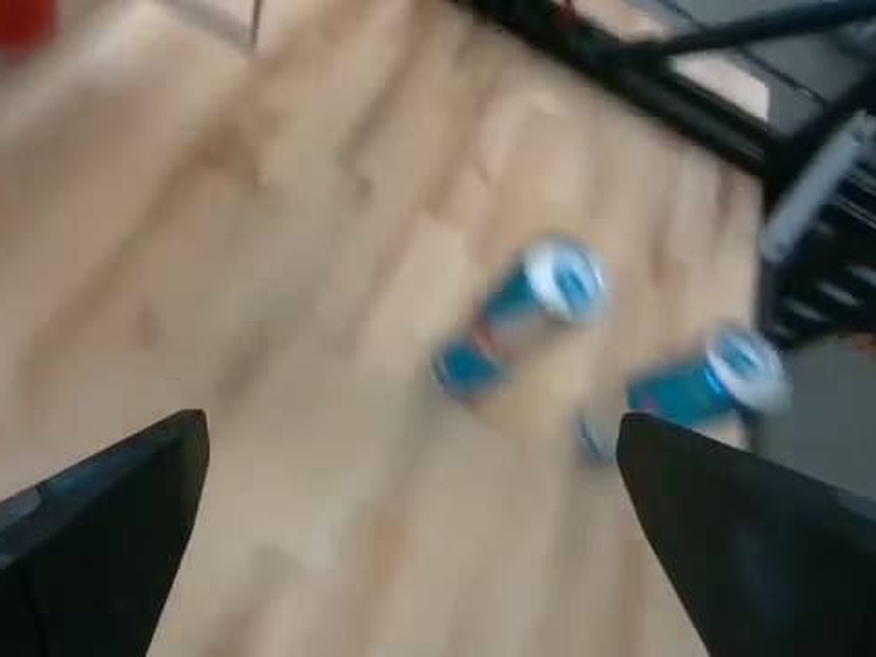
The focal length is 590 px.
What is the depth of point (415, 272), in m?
0.460
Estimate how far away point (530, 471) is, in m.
0.416
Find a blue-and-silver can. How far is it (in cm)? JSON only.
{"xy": [727, 382], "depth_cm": 32.2}
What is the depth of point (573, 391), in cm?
45.6
